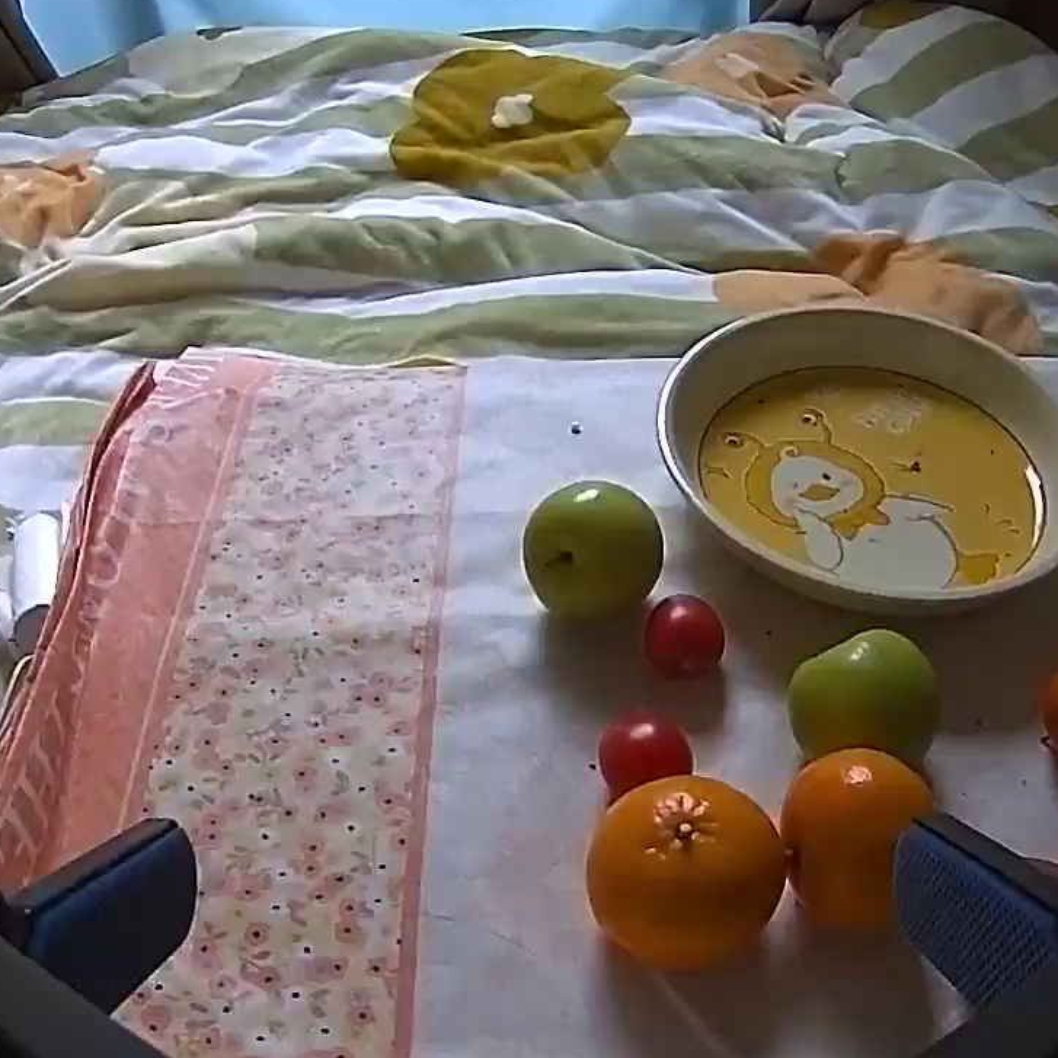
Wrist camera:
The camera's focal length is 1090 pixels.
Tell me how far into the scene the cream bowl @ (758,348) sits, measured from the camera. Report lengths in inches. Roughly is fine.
roughly 20 in
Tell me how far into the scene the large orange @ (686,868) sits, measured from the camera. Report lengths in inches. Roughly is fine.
roughly 12 in
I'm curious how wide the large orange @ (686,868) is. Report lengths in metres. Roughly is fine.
roughly 0.06 m
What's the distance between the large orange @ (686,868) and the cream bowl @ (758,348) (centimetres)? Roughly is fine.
roughly 30 cm
